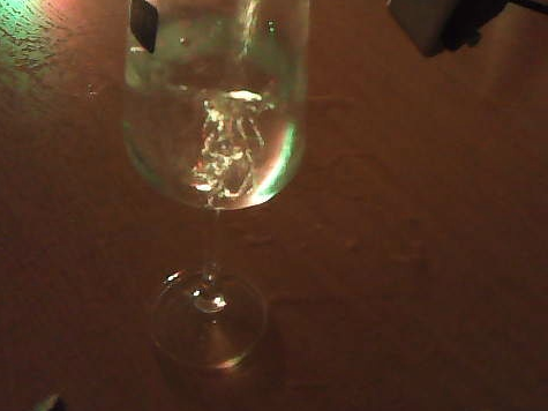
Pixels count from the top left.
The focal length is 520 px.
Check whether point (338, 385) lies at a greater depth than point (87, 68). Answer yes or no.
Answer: no
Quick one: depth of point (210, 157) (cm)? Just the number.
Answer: 20.1
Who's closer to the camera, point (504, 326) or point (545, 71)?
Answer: point (504, 326)
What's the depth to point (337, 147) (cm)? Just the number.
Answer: 47.9
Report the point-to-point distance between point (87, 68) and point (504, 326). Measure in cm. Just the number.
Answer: 43.4
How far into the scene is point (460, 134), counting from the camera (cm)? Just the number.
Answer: 51.4
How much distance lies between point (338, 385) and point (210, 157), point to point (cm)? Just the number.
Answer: 18.0
